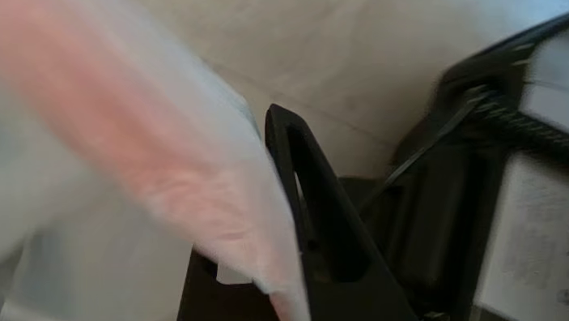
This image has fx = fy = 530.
(1) Tell me the distance between the camera and pixel (307, 2).
Solution: It's 58.5 cm away.
(2) Tell me the distance between the camera and pixel (511, 14).
Solution: It's 71.0 cm away.
(3) Tell me the distance between the camera and pixel (506, 3).
Solution: It's 70.9 cm away.
(4) Tell me the distance between the camera and pixel (102, 291).
Solution: It's 46.9 cm away.
(5) Tell me the distance between the camera and pixel (124, 319).
Solution: It's 47.2 cm away.
(6) Tell me the distance between the camera and pixel (565, 222).
Solution: It's 38.4 cm away.
